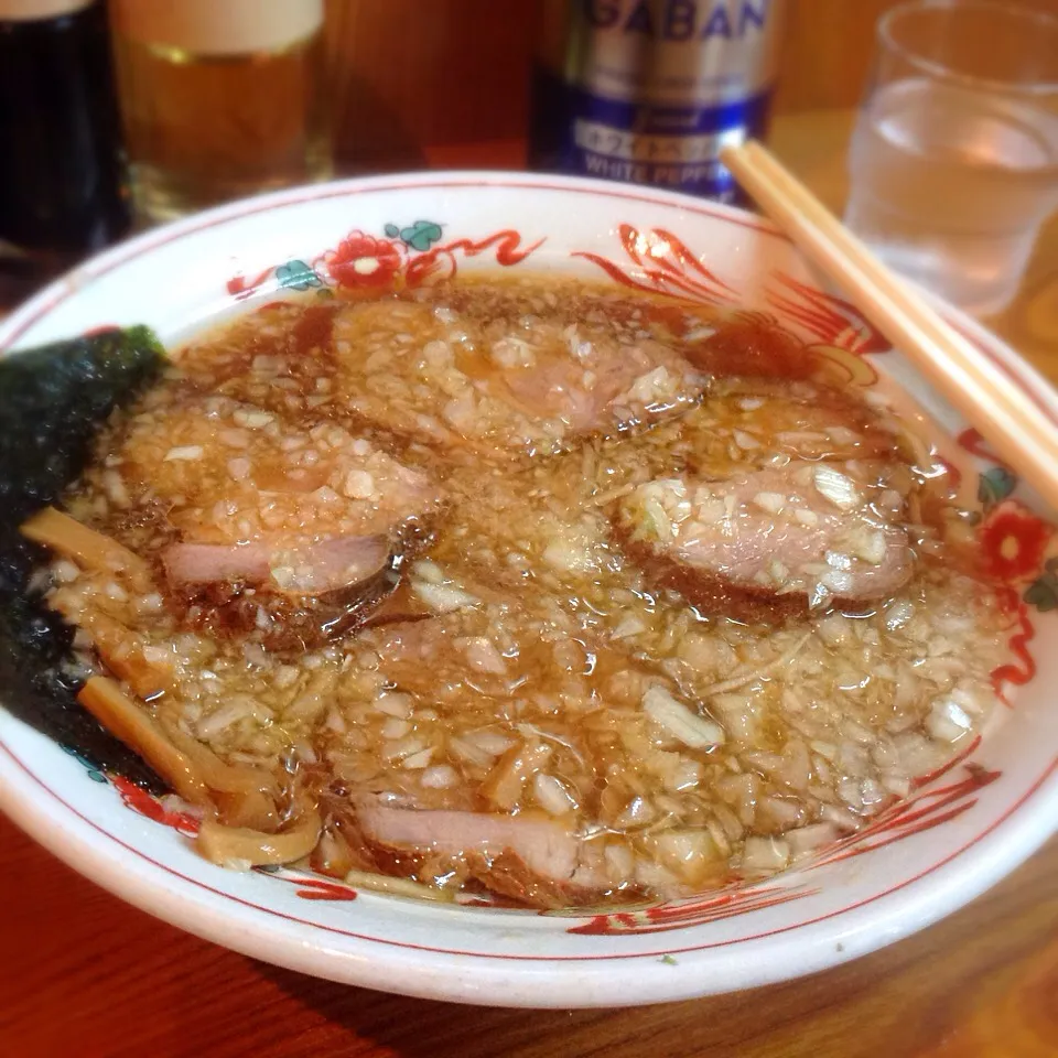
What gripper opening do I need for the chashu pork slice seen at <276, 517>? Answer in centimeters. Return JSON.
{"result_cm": 5.8}
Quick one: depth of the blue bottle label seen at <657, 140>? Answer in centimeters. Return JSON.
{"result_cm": 41.5}
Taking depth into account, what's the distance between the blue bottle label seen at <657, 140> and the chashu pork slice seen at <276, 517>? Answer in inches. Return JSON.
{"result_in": 6.7}
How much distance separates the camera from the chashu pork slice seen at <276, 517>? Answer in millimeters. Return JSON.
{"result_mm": 306}
